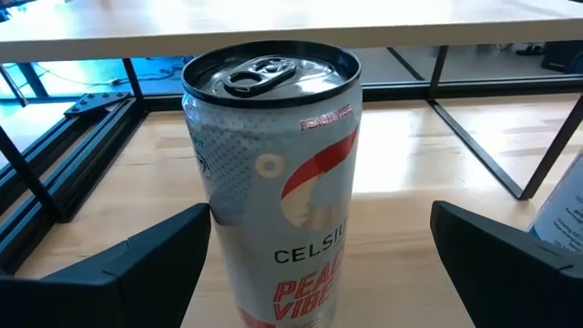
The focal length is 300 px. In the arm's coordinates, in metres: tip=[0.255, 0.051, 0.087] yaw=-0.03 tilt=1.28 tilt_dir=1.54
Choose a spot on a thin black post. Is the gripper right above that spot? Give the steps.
Thin black post: at (46, 199)
Spot straight below the gripper: (320, 218)
Offset right in the picture ≈ -0.208 m
Offset up in the picture ≈ 0.097 m
Picture right, in the arm's axes = (cos(yaw), sin(yaw)) = (cos(-0.03), sin(-0.03)) = (1.000, -0.030)
Picture up, in the arm's axes = (-sin(yaw), cos(yaw)) = (0.030, 1.000)
Move = offset right × picture right + offset up × picture up = -0.208 × (1.000, -0.030) + 0.097 × (0.030, 1.000) = (-0.205, 0.103) m
Target = tip + move = (0.255, 0.051) + (-0.205, 0.103) = (0.050, 0.154) m
Distance to move = √((-0.205)² + 0.103²) = 0.229 m
Lined up (within 0.02 m)? 0.229 ≥ 0.02, so no
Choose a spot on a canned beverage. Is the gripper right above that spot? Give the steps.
Canned beverage: at (271, 101)
Spot straight below the gripper: (320, 218)
Offset right in the picture ≈ -0.016 m
Offset up in the picture ≈ -0.003 m
Picture right, in the arm's axes = (cos(yaw), sin(yaw)) = (cos(-0.03), sin(-0.03)) = (1.000, -0.030)
Picture up, in the arm's axes = (-sin(yaw), cos(yaw)) = (0.030, 1.000)
Move = offset right × picture right + offset up × picture up = -0.016 × (1.000, -0.030) + (-0.003) × (0.030, 1.000) = (-0.016, -0.003) m
Target = tip + move = (0.255, 0.051) + (-0.016, -0.003) = (0.239, 0.048) m
Distance to move = √((-0.016)² + (-0.003)²) = 0.016 m
Lined up (within 0.02 m)? 0.016 < 0.02, so yes
